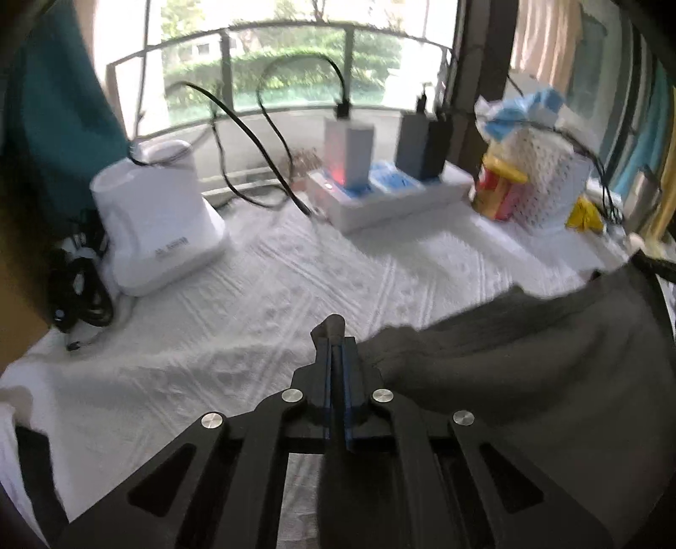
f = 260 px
Does pixel 350,400 lie beyond 0.048 meters of the camera?

yes

Report the depth value at pixel 170,432. (Unit: meters)

0.096 meters, roughly.

Does pixel 389,100 lie farther from the camera than pixel 450,207?

yes

How far apart, point to point, are pixel 450,207 and pixel 350,400, in meters?

It's about 0.247 meters.

At what distance from the camera does pixel 159,104 appear, in meters?

Approximately 1.074 meters.

Distance to pixel 407,107 exceeds distance to pixel 159,367 by how much, in meters?

Something like 1.497 meters.

